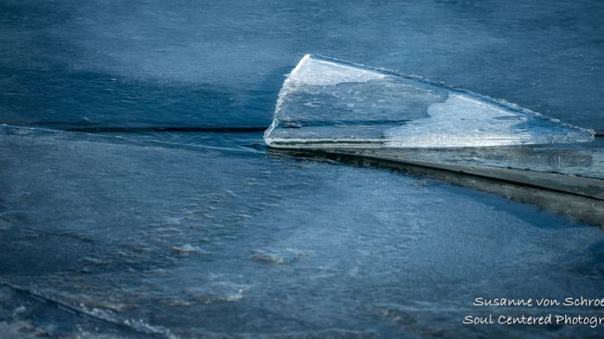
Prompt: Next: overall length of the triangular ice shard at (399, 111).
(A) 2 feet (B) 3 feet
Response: A

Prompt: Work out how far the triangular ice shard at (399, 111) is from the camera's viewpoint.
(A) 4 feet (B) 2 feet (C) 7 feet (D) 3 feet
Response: C

